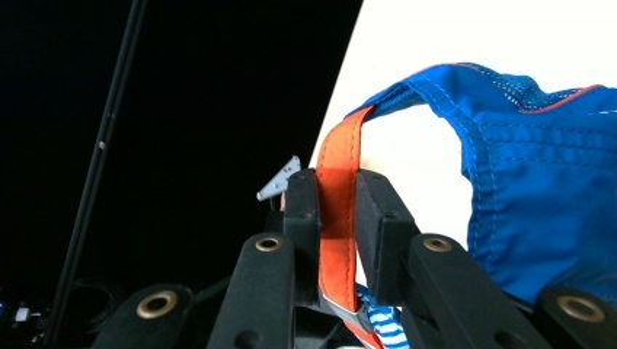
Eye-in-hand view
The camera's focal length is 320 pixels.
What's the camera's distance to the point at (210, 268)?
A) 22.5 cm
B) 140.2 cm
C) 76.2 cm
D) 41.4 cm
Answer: B
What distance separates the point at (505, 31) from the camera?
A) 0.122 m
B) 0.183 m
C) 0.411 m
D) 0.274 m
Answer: C
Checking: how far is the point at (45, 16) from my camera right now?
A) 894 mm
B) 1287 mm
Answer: A
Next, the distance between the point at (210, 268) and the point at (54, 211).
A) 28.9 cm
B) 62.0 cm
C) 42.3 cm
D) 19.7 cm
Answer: B
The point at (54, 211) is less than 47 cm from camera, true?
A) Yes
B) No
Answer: B
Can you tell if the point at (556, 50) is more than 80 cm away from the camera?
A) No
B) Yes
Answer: A
